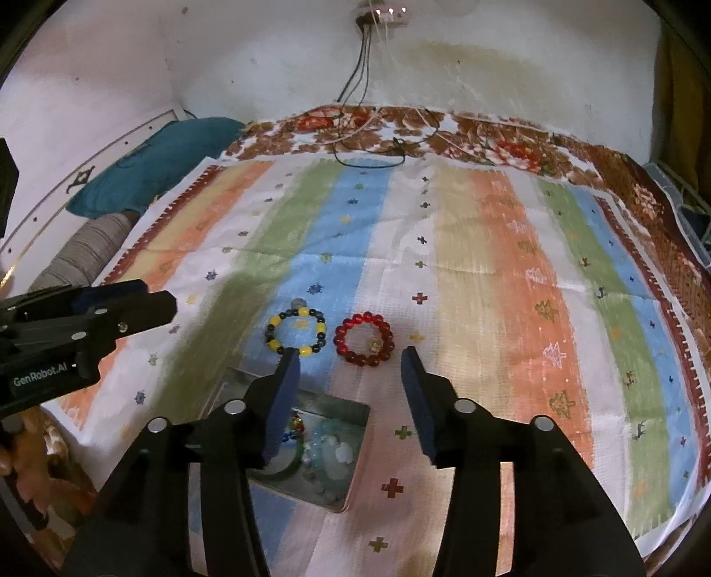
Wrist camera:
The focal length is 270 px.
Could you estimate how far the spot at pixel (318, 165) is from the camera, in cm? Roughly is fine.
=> Approx. 65 cm.
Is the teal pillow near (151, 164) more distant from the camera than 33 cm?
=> Yep.
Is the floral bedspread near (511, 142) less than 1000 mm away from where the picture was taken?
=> Yep.
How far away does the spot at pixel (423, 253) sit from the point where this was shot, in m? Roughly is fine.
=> Approx. 0.40 m.
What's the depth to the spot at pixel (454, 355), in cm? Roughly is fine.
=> Approx. 29 cm.
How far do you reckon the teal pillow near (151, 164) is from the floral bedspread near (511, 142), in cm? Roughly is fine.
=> Approx. 112 cm.
